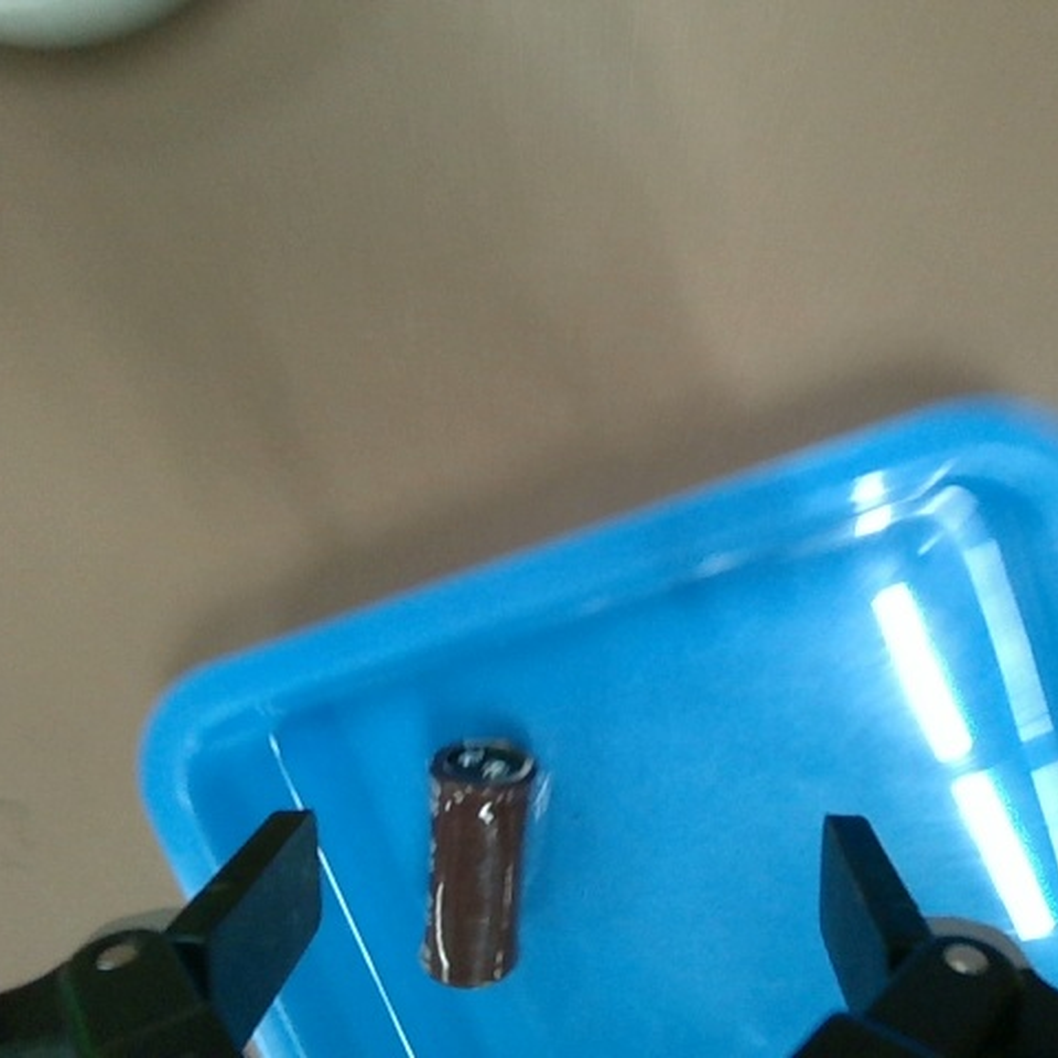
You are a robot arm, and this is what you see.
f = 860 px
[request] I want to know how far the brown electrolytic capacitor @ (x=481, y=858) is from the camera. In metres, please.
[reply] 0.228 metres
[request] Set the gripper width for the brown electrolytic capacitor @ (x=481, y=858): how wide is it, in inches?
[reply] 1.0 inches
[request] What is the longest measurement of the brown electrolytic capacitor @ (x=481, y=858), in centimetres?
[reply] 6.7 centimetres
